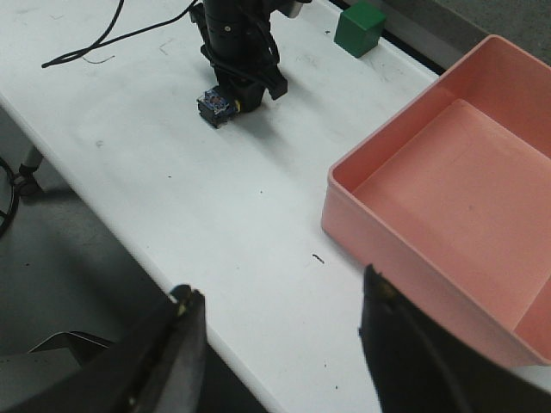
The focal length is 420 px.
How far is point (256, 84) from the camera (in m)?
0.503
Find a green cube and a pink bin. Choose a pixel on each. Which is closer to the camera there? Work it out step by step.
Green cube: pixel (360, 26), depth ≈ 58.1 cm
Pink bin: pixel (439, 200), depth ≈ 50.2 cm
Depths: 50.2 < 58.1
Closer: pink bin
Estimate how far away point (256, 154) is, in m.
0.518
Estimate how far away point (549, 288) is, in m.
0.445
